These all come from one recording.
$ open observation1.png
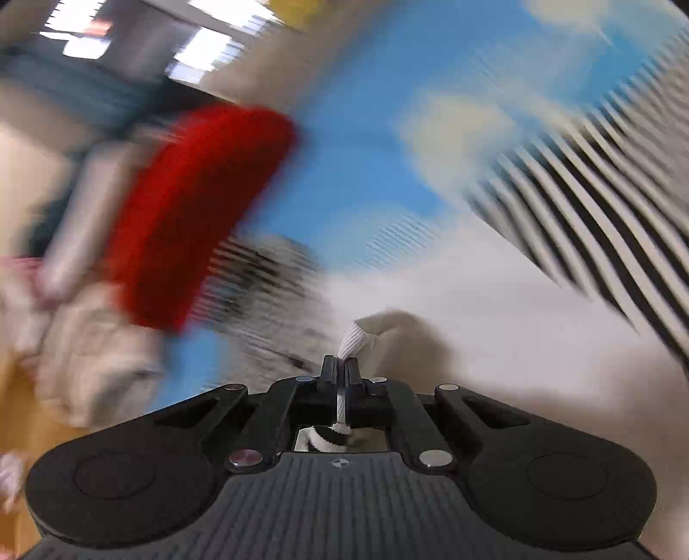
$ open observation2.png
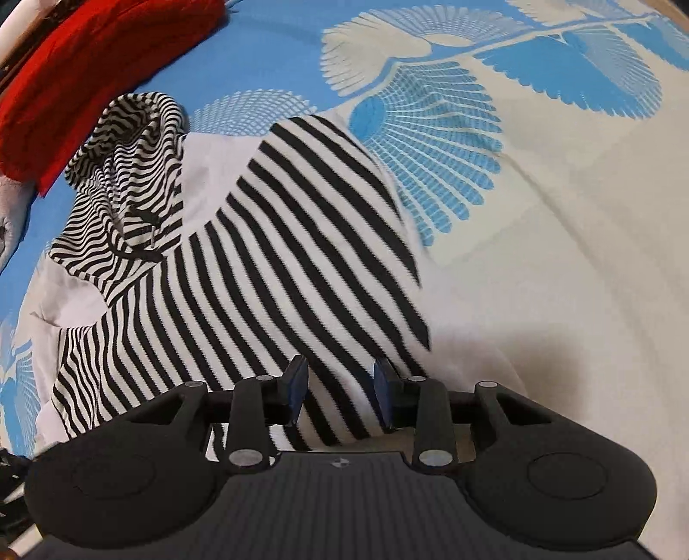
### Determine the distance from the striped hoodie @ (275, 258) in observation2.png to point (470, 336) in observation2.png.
About 12.4 cm.

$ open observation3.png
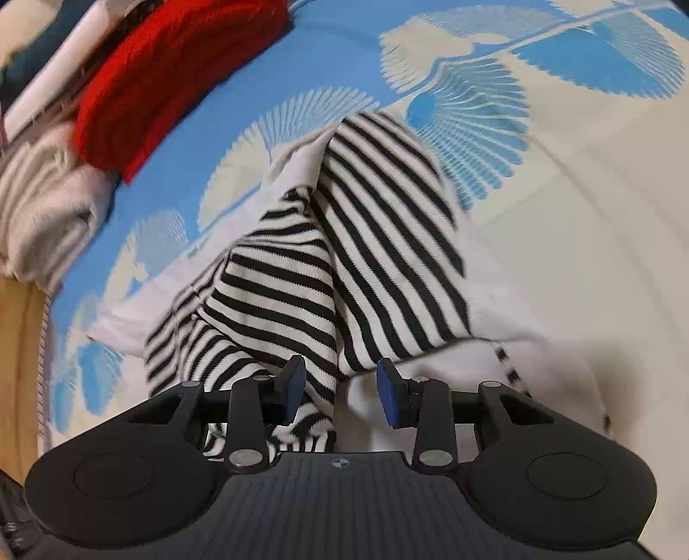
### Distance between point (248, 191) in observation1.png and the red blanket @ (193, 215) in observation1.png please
About 12.5 cm.

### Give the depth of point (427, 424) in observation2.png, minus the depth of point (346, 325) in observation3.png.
-14.3 cm.

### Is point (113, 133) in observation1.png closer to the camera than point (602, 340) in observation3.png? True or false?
False.

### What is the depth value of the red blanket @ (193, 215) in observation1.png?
About 60.0 cm.

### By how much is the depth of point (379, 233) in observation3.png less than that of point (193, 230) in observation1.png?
40.2 cm.

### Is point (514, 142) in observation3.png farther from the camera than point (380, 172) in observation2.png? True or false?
True.

